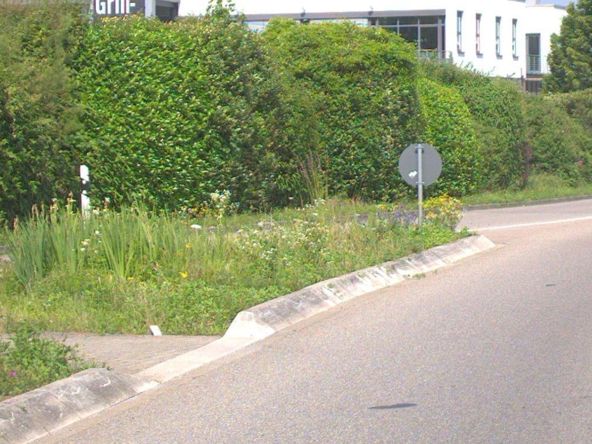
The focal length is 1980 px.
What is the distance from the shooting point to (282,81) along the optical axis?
1462 inches

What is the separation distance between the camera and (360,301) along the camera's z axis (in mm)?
17343

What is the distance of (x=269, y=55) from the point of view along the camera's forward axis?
1450 inches

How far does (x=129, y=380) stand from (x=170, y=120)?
21.7 metres

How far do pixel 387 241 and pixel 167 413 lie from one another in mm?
11123

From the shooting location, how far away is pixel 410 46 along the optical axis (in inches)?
1675

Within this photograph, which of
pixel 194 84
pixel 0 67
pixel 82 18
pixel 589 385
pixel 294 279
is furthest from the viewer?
pixel 194 84

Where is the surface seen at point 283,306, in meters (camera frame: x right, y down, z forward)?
(-0.10, 0.67, 15.76)

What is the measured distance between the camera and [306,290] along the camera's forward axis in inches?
660

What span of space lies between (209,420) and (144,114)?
73.2 ft

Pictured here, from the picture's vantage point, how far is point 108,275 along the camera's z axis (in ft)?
54.4

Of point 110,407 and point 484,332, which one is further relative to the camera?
point 484,332

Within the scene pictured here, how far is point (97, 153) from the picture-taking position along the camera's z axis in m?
31.6

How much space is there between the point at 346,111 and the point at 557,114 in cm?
2071

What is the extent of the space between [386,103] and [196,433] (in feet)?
105

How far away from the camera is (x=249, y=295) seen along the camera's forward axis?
15667mm

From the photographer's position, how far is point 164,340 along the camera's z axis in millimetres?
14450

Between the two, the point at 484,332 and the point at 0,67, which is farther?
the point at 0,67

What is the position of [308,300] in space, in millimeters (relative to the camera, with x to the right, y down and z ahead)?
(102, 648, 16481)

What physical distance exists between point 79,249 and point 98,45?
49.7 ft

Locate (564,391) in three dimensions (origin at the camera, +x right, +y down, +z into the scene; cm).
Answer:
(158, 99, 1163)

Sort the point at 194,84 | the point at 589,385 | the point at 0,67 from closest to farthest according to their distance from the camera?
the point at 589,385 < the point at 0,67 < the point at 194,84
